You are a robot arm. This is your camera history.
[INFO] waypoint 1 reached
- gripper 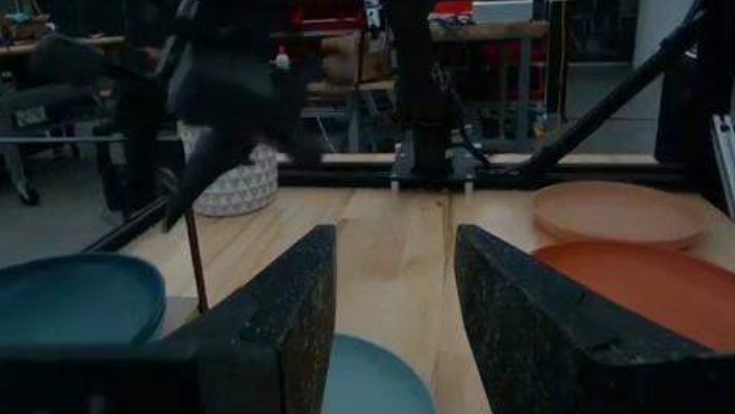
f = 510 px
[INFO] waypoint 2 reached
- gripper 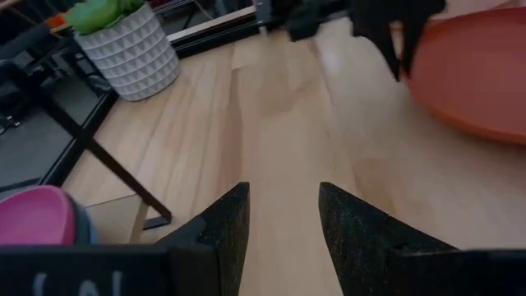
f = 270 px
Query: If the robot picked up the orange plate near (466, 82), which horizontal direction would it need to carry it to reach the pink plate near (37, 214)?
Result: Left
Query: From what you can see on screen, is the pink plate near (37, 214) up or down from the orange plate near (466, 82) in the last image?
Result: Down
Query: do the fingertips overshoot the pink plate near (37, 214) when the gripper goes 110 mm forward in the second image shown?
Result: Yep
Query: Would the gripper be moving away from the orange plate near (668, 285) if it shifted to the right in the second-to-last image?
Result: Nope
